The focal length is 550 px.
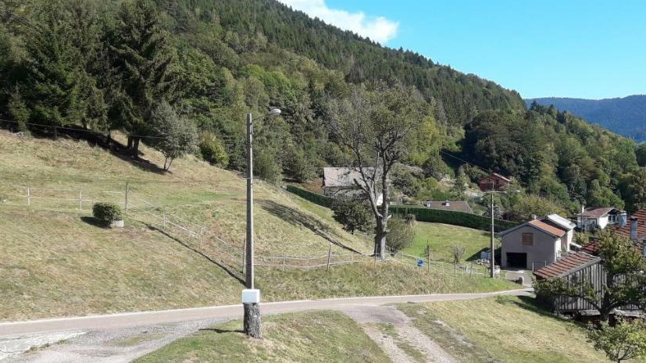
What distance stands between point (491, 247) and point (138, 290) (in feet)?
97.7

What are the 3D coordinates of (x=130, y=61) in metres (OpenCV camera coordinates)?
(-19.53, -12.15, 56.07)

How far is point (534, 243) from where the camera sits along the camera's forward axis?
6371 centimetres

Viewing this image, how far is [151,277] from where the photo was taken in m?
26.8

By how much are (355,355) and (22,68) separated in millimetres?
46469

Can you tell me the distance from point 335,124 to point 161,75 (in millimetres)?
23477

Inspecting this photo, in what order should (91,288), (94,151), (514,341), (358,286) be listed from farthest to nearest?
(94,151), (358,286), (514,341), (91,288)

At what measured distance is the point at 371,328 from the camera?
2559 centimetres

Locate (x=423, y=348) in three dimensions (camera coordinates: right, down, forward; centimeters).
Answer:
(445, 740, 2373)

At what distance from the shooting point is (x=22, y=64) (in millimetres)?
51931

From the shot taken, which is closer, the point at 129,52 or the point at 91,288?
the point at 91,288

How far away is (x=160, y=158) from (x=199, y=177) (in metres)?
6.02

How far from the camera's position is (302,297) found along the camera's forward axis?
102ft

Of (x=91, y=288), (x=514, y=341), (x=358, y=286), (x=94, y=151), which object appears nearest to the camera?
(x=91, y=288)

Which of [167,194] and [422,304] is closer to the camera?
[422,304]

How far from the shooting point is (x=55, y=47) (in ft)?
165

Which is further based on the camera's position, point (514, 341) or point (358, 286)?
point (358, 286)

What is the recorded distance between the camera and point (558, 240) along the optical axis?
64187 mm

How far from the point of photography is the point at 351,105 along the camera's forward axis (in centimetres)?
4223

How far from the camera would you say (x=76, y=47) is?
5416cm

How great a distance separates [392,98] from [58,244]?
25097 mm

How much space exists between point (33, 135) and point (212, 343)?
41.9 meters

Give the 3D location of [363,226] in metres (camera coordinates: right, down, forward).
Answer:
(3.72, 4.20, 49.92)
